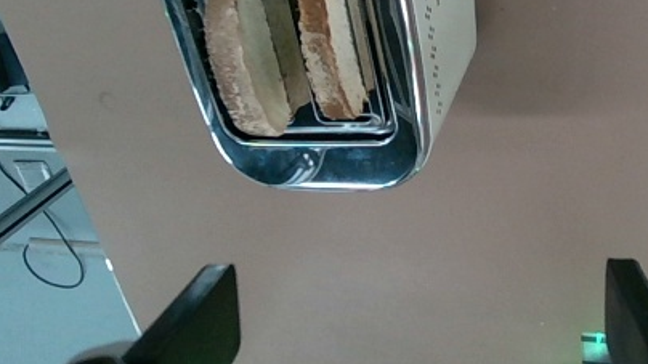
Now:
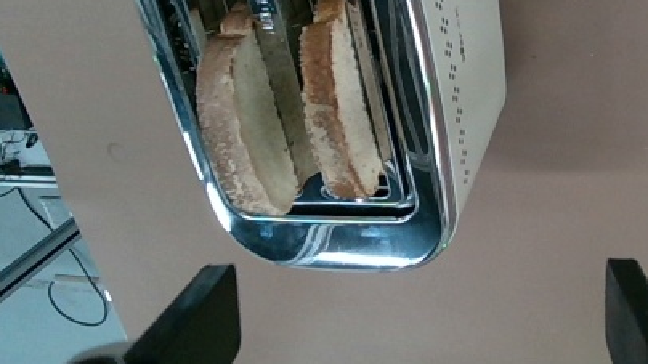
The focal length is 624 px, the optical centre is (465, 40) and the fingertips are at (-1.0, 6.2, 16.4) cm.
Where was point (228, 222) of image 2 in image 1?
[226, 149]
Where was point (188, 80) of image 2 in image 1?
[192, 18]
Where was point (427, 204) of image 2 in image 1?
[405, 128]
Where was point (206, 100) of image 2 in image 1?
[213, 29]
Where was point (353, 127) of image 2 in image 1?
[342, 55]
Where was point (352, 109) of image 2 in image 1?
[341, 40]
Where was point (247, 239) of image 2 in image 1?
[244, 164]
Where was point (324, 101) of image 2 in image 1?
[318, 30]
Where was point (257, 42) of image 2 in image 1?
out of view
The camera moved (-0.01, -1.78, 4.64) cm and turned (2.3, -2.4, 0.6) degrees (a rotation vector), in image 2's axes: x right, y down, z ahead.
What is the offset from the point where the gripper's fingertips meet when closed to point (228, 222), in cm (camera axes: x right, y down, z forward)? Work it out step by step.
In image 1: (226, 149)
Lens distortion: small
With the camera's turn undone = (226, 149) rotated by (-2.3, 2.4, -0.6) degrees = (255, 176)
Parallax in y = 176 - 222 = -46 px
Pixels from centre = 176 - 40 = 136 px
Depth = (focal length × move down - pixels from centre × move ahead) / parallax = (624 × (-1.78) - 136 × 4.64) / (-46) = (-1110.72 - 631.04) / (-46) = -1741.76 / (-46) = 37.9 cm
Right of the camera ≈ -14.5 cm
Down from the camera ≈ 11.1 cm
From the fingertips = (right, down, depth) - fingertips = (-14.5, 11.1, 37.9) - (-1.0, 6.2, 16.4) = (-13.5, 4.9, 21.5) cm
Would closing now pinch that exact spot? no
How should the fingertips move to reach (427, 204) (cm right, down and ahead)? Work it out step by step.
In image 1: (405, 128)
Lens distortion: small
With the camera's turn undone = (405, 128) rotated by (-2.3, 2.4, -0.6) degrees = (432, 154)
Parallax in y = 154 - 204 = -50 px
Pixels from centre = 154 - 40 = 114 px
Depth = (focal length × move down - pixels from centre × move ahead) / parallax = (624 × (-1.78) - 114 × 4.64) / (-50) = (-1110.72 - 528.96) / (-50) = -1639.68 / (-50) = 32.8 cm
Right of the camera = (x - centre x) × depth / focal length = (427 - 465) × 32.8 / 624 = -2.0 cm
Down from the camera = (y - centre y) × depth / focal length = (204 - 40) × 32.8 / 624 = 8.6 cm
From the fingertips = (right, down, depth) - fingertips = (-2.0, 8.6, 32.8) - (-1.0, 6.2, 16.4) = (-1.0, 2.4, 16.4) cm
Would closing now pinch that exact spot? no
